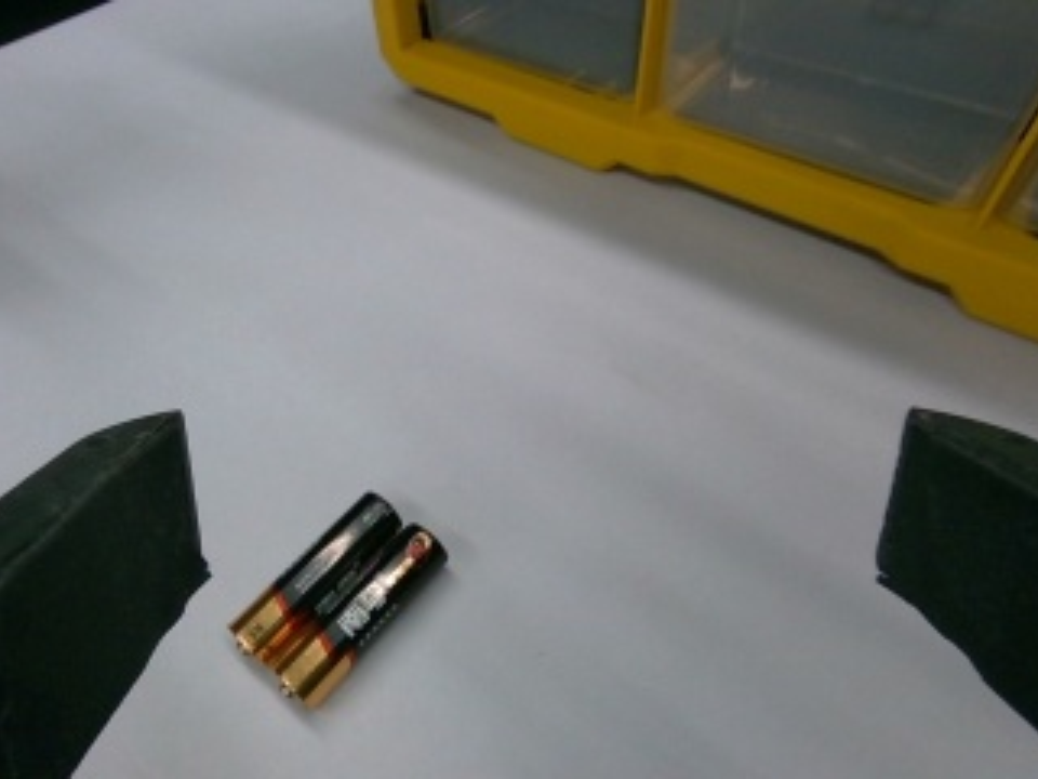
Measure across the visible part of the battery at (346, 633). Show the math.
True size ≈ 4.8 cm
Endpoints: (293, 696), (430, 536)
Size in the image = √((430 - 293)² + (696 - 536)²) = 211 px
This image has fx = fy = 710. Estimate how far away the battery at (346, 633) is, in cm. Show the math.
Distance = focal length × true size / size in the image = 710 × 4.8 / 211 = 16.2 cm
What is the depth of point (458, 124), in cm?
32.1
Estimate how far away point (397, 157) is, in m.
0.31
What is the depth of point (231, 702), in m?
0.17
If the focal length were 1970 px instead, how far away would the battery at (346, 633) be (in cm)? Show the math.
Distance = focal length × true size / size in the image = 1970 × 4.8 / 211 = 44.8 cm
